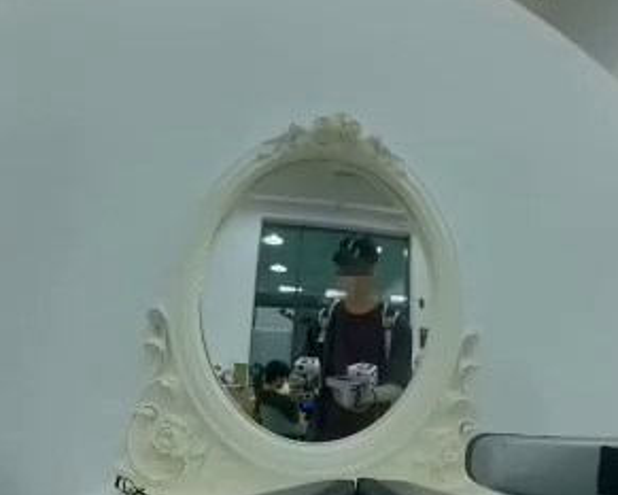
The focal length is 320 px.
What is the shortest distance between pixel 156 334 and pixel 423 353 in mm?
510

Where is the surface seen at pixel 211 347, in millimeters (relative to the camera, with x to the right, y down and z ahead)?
(-187, 181, 579)

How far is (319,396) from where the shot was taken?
0.566 m

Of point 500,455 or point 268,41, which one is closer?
point 500,455

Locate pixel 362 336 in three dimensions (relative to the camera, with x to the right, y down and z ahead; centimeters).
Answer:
(10.3, 17.4, 61.1)

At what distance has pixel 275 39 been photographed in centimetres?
82.6

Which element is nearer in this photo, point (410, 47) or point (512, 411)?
point (512, 411)

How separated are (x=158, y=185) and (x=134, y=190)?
2.04 inches

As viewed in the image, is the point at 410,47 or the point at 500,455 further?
the point at 410,47

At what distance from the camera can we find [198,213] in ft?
2.082

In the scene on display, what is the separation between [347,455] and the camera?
0.472 m

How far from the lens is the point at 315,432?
1.768ft

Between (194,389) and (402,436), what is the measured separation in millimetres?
380

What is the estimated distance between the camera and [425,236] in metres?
0.654

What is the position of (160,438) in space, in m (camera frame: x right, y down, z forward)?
(-0.265, 0.310, 0.468)

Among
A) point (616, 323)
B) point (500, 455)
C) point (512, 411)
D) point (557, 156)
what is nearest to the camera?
point (500, 455)

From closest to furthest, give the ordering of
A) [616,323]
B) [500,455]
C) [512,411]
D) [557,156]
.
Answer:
1. [500,455]
2. [512,411]
3. [616,323]
4. [557,156]

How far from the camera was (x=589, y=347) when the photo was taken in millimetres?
588

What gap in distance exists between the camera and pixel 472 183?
703 mm

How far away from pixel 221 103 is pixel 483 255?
2.204 ft

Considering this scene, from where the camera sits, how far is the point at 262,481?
1.524 feet

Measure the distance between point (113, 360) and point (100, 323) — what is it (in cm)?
7.5

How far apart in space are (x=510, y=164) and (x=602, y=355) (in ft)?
1.798
